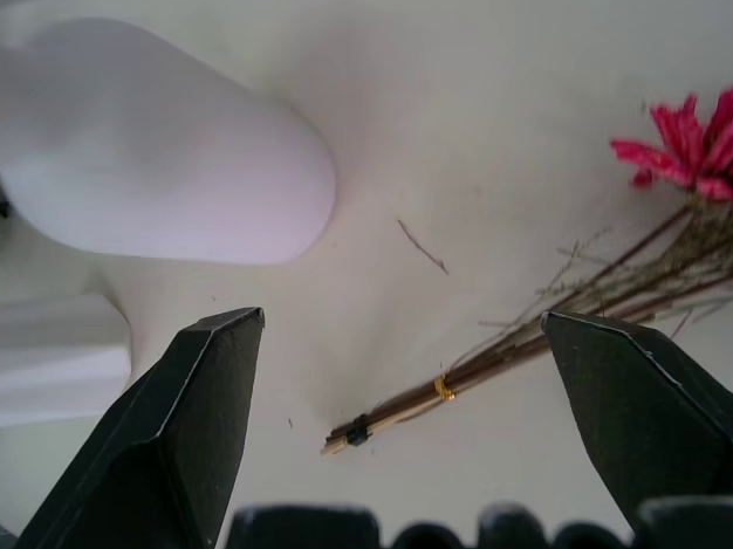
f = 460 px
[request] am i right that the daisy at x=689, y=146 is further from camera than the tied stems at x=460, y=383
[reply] No
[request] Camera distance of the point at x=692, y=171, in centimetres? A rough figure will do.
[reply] About 15 centimetres
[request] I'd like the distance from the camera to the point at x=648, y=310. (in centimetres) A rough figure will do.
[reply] About 16 centimetres
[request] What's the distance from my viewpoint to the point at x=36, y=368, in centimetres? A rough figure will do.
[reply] About 24 centimetres
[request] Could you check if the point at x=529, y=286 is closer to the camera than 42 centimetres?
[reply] Yes
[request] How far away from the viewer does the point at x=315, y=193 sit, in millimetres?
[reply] About 215 millimetres
